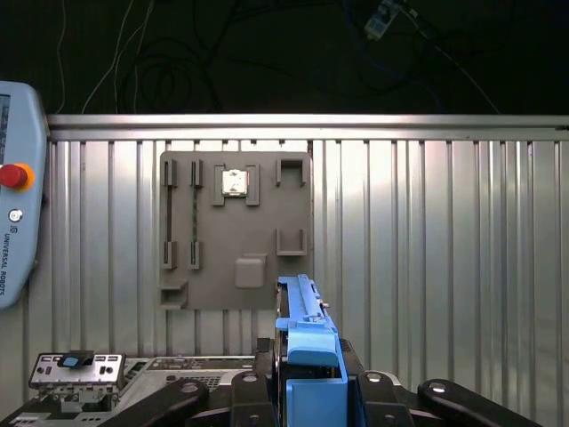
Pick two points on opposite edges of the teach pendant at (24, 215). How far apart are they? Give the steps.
Actual size ~ 26.6 cm
Endpoints: (24, 84), (24, 286)
Size in pixels = 286 - 84 = 202 px
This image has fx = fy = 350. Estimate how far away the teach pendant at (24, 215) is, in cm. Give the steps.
Depth = focal length * actual size / size in pixels = 350 * 26.6 / 202 = 46.1 cm
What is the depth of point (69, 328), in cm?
48.7
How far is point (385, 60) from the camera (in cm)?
134.2
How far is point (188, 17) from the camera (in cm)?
132.9
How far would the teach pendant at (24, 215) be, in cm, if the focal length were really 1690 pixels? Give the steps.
Depth = focal length * actual size / size in pixels = 1690 * 26.6 / 202 = 222.5 cm
